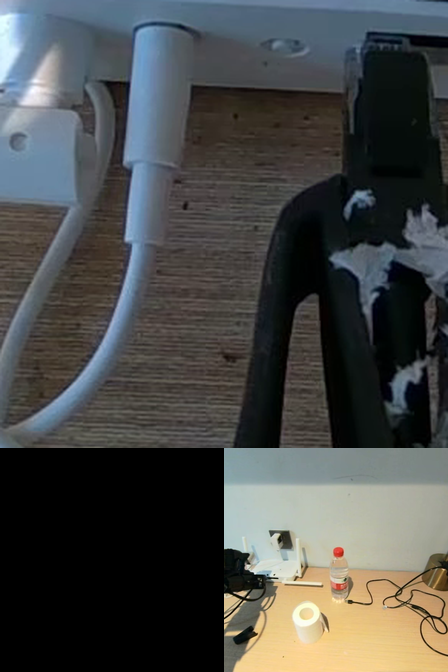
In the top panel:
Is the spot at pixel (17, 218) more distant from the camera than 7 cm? yes
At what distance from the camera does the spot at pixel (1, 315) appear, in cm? 15.9 cm
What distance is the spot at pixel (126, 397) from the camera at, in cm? 15.5 cm
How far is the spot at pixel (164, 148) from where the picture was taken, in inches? 5.4 in
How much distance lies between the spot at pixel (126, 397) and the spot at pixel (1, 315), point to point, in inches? 0.9 in
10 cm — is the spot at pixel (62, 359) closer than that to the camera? no
